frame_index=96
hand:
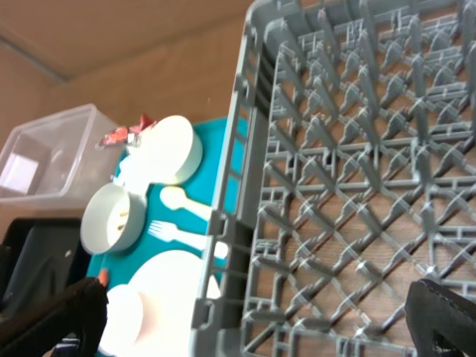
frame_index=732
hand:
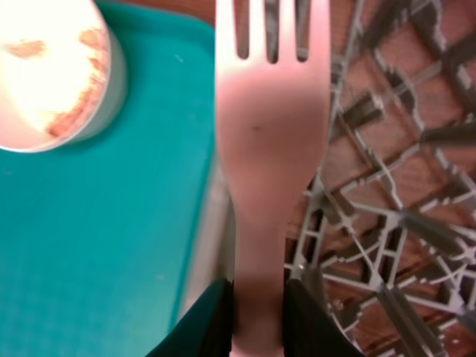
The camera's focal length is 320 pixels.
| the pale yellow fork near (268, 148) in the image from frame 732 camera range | 0.09 meters |
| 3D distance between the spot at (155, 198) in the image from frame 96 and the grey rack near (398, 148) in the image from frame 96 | 0.39 meters |
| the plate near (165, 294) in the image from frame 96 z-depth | 0.47 meters |
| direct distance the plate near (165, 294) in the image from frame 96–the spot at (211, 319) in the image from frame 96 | 0.16 meters |
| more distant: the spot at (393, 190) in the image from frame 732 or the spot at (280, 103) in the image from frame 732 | the spot at (393, 190) in the image from frame 732 |
